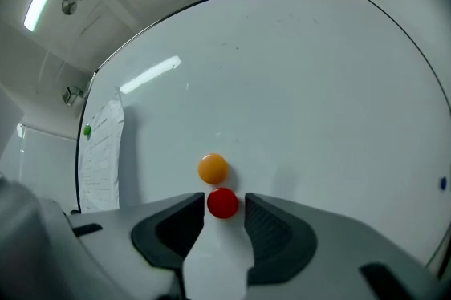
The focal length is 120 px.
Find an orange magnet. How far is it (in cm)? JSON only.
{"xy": [212, 168], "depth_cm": 10.8}
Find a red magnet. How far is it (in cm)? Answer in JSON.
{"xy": [222, 203], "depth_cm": 10.2}
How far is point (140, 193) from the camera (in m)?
0.133
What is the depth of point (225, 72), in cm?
14.3
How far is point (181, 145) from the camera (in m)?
0.133
